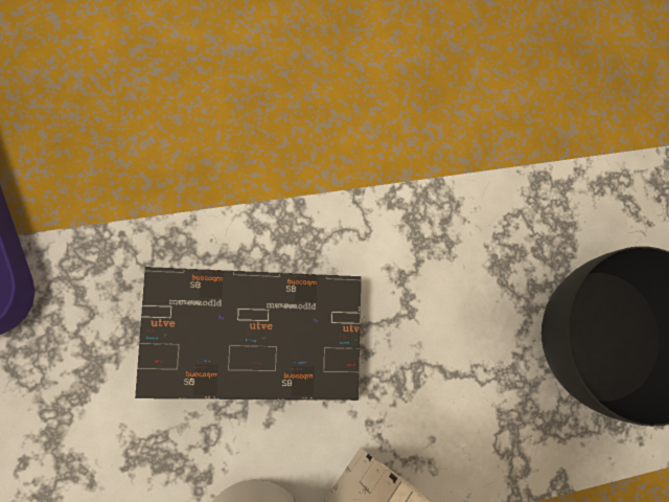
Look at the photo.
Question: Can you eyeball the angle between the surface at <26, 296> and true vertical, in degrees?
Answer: 0

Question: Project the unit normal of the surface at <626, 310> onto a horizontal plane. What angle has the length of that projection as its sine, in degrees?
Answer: 0

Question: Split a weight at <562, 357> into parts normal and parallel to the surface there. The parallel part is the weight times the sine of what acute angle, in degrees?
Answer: 88

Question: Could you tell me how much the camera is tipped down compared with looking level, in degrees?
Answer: 78

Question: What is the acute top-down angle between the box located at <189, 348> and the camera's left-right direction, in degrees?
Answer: 2

